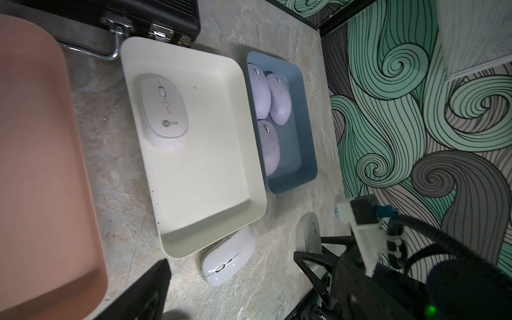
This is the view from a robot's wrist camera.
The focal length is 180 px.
How big is the gap between the gripper tips and the blue tray at pixel [296, 171] (centimetres)?

about 38.4 centimeters

